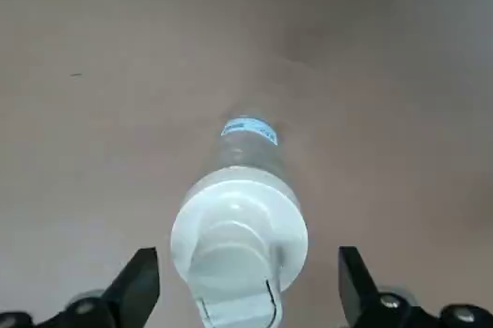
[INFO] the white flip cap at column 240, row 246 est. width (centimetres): 5.7
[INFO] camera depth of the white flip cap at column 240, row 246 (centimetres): 11.9
